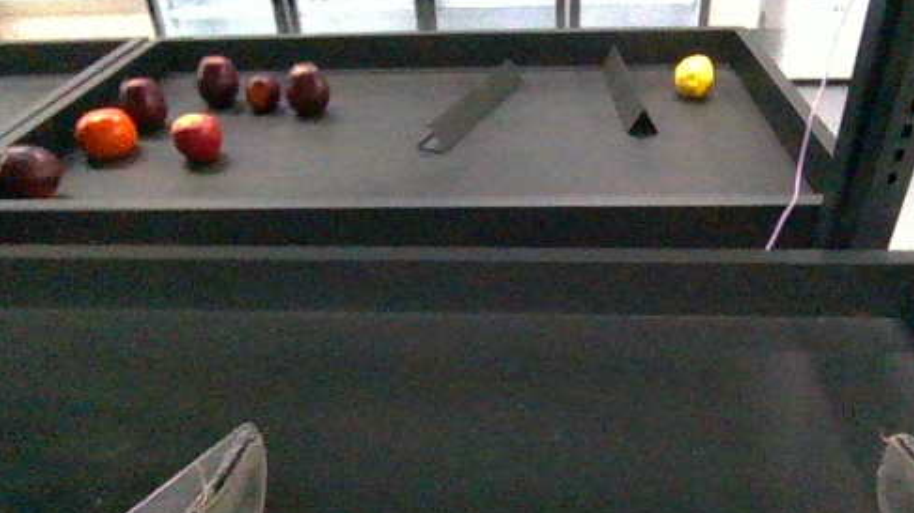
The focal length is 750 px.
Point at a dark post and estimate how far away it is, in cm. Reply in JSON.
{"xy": [903, 17], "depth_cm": 63.3}
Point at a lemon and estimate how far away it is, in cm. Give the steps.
Location: (693, 74)
Edges: (694, 53), (694, 100)
Size in pixels = 100 − 53 = 47 px
Actual size ≈ 8.1 cm
Depth = focal length × actual size ÷ size in pixels = 750 × 8.1 ÷ 47 = 129.3 cm
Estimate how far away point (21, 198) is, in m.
1.003
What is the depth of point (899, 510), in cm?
9.6
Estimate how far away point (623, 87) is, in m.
1.276
